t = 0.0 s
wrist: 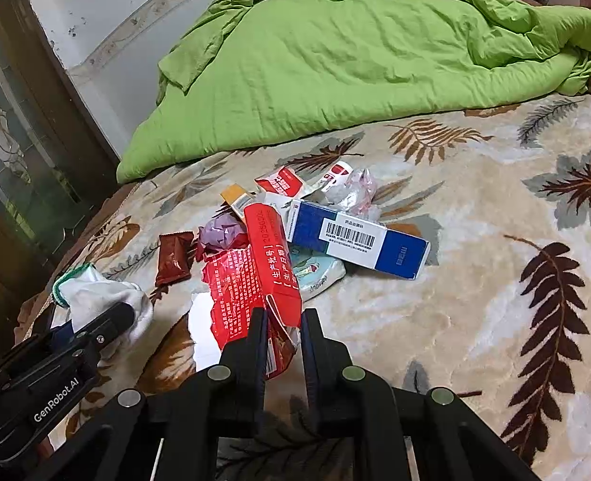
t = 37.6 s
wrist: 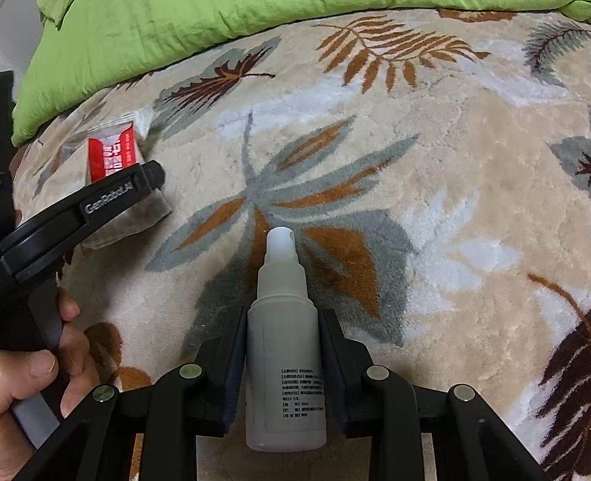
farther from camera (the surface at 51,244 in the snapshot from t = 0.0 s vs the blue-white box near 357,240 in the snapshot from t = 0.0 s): surface at 51,244 in the snapshot from t = 0.0 s
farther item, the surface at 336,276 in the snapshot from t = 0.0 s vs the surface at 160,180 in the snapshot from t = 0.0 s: surface at 160,180 in the snapshot from t = 0.0 s
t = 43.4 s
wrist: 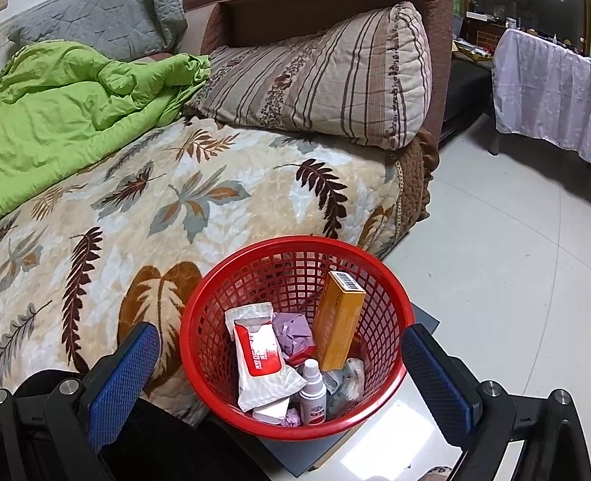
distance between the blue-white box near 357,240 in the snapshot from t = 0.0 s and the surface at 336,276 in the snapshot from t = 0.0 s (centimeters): 3.4
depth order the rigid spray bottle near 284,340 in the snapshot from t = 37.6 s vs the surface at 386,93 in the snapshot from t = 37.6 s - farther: surface at 386,93 in the snapshot from t = 37.6 s
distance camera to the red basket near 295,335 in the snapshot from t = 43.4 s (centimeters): 30.1
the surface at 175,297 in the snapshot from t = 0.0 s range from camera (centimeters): 29.9
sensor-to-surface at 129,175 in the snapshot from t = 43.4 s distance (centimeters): 50.2
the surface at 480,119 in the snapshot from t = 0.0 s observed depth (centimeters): 35.3
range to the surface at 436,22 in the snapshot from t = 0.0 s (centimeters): 42.3
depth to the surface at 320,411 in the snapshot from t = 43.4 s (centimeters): 29.1
